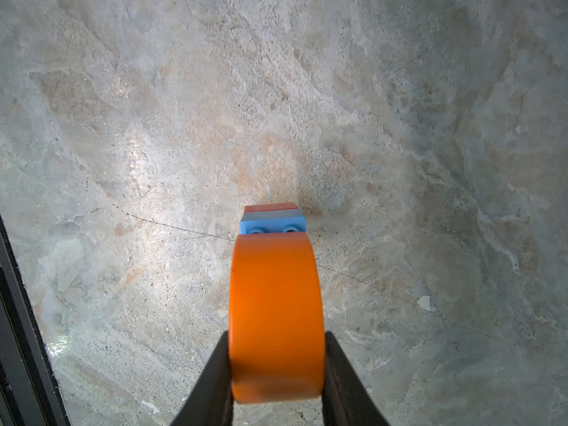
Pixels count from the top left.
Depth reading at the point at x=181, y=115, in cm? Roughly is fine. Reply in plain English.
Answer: That's 20 cm.
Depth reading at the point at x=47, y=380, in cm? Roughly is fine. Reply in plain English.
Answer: That's 23 cm.
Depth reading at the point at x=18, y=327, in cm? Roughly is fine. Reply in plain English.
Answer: That's 22 cm.
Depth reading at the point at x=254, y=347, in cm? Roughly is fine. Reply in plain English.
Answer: That's 8 cm.
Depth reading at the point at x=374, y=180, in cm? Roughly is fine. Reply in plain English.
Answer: That's 24 cm.
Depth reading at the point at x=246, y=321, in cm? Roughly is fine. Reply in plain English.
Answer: That's 8 cm.
